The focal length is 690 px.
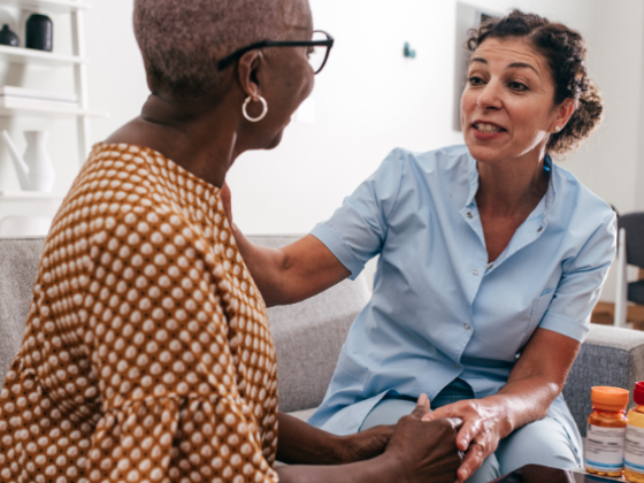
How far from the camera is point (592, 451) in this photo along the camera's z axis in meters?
0.98

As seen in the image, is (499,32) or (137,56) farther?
(137,56)

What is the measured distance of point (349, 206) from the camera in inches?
51.2

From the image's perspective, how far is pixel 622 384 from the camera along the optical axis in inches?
63.4

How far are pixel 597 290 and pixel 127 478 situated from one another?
94 centimetres

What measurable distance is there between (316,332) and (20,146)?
129 centimetres

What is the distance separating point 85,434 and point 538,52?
1011 millimetres

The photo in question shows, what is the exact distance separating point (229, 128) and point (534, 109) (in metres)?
0.71

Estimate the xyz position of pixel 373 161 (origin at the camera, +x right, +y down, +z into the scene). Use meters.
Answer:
(0.28, -0.44, 3.76)

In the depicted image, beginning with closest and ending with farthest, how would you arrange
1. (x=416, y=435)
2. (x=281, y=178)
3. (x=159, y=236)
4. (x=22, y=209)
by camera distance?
(x=159, y=236) < (x=416, y=435) < (x=22, y=209) < (x=281, y=178)

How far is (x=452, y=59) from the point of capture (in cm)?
417

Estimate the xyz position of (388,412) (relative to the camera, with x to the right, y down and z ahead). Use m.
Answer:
(0.11, 0.29, 1.17)

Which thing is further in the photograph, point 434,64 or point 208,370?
point 434,64

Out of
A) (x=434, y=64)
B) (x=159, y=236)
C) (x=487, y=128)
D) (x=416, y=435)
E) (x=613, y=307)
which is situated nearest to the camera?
(x=159, y=236)

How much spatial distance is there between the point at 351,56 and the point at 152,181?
307 centimetres

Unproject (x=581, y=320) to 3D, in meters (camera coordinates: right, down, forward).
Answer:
(0.45, 0.14, 1.21)

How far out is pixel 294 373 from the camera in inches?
70.0

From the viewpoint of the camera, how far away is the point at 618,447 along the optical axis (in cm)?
96

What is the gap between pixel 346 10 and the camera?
351 cm

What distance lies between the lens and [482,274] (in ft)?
4.01

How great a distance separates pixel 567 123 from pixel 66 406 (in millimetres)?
1123

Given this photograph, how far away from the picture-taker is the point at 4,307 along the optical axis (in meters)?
1.39

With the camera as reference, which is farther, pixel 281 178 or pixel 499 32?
pixel 281 178
